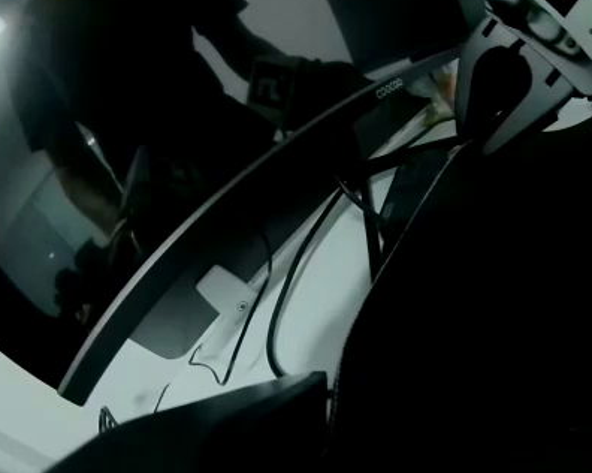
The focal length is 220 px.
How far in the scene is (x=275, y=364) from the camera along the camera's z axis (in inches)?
6.35

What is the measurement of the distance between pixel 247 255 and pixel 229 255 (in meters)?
0.020

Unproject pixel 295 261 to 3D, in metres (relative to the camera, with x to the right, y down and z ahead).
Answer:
(-0.001, 0.024, 0.217)

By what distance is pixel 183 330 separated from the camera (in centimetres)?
20.9

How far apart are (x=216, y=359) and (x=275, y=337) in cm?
7.3

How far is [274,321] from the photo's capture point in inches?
7.61

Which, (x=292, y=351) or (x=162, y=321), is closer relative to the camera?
(x=292, y=351)

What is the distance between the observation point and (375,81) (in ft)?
0.529

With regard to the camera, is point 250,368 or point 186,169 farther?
point 250,368

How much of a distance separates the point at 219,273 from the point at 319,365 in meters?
0.131

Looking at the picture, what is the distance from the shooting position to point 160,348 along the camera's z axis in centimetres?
20.0

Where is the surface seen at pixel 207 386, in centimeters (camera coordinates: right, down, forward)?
(-8.9, 13.7, 18.4)

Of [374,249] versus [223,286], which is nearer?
[374,249]

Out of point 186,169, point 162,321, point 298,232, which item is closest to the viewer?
point 186,169

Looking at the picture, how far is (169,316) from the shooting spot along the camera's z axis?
19.8cm

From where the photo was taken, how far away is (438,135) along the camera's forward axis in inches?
11.43

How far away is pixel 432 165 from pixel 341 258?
13.2 centimetres

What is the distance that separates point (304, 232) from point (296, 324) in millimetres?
117

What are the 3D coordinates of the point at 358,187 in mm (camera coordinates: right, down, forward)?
(71, -58, 257)

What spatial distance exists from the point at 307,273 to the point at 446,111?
39.7 cm

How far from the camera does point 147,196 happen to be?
10.1cm

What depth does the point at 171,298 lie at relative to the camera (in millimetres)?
195

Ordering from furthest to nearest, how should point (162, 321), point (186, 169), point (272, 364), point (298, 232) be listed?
point (298, 232) → point (162, 321) → point (272, 364) → point (186, 169)
